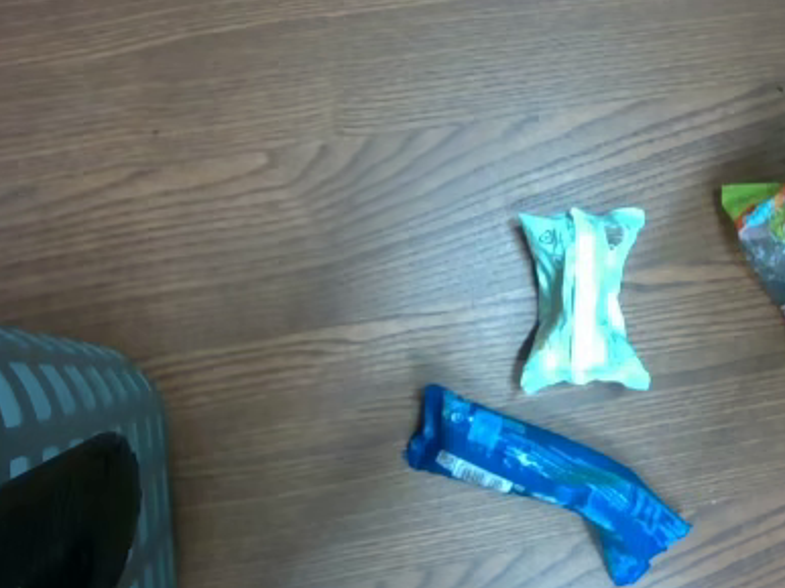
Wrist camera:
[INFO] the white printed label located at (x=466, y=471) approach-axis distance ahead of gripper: 227 millimeters
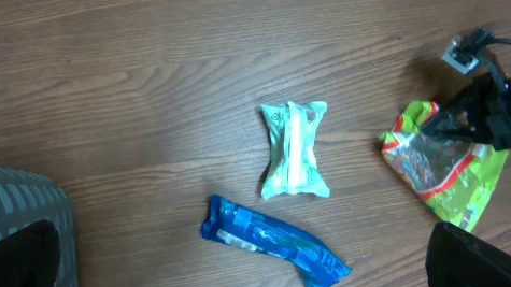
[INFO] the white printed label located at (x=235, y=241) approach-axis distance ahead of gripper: 226 millimeters
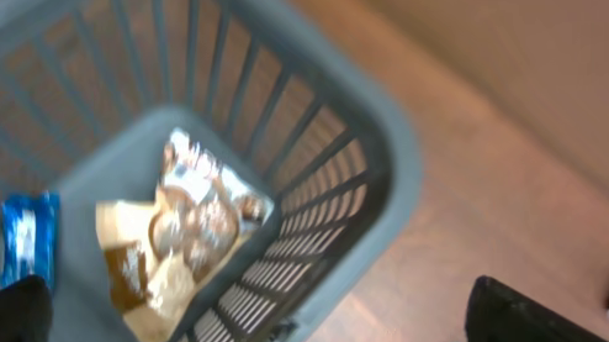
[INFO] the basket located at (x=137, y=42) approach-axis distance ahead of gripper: 313 millimeters
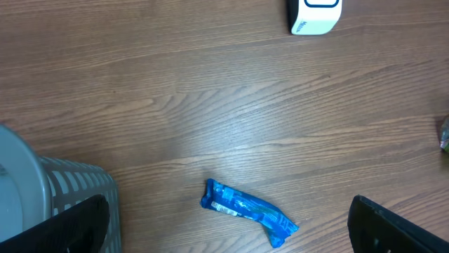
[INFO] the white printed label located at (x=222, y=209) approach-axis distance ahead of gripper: 226 millimeters
